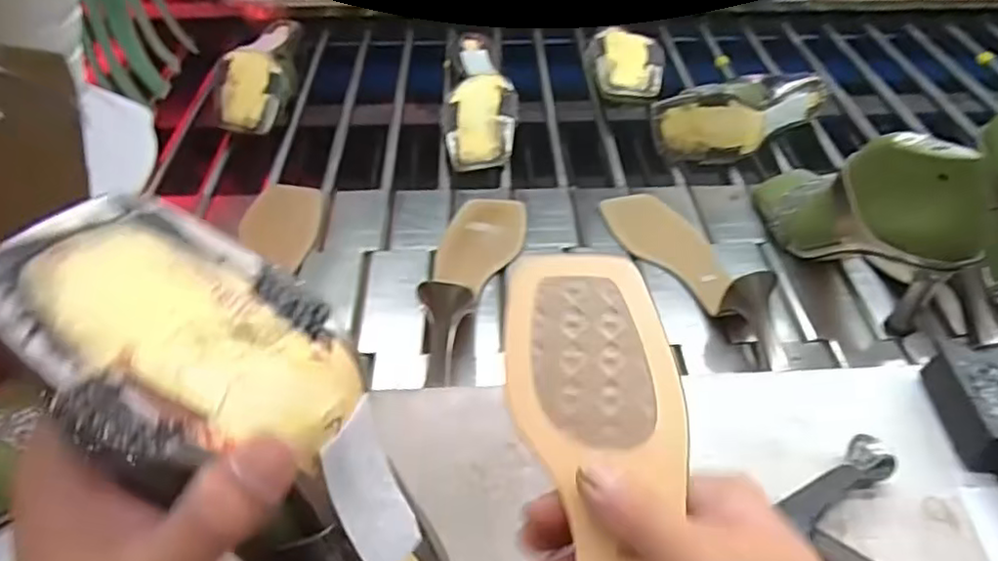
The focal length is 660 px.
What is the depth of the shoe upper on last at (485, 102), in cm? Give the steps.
Opposite edges: (481, 33), (458, 172)
True size ≈ 16.5 cm
Size in pixels = √((481 - 458)² + (172 - 33)²) = 141 px
Distance from the camera = focal length × true size / size in pixels = 660 × 16.5 / 141 = 77.2 cm
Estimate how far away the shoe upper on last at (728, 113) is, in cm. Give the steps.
Opposite edges: (653, 137), (826, 97)
True size ≈ 20.2 cm
Size in pixels = √((826 - 653)² + (137 - 97)²) = 178 px
Distance from the camera = focal length × true size / size in pixels = 660 × 20.2 / 178 = 74.9 cm
